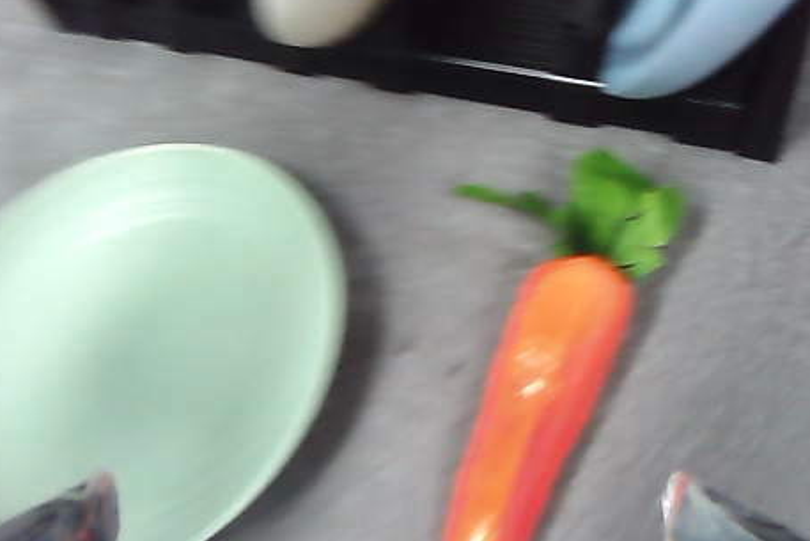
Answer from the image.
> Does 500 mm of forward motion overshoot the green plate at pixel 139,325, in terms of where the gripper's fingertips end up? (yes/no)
yes
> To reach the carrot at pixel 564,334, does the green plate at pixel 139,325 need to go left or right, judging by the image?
right
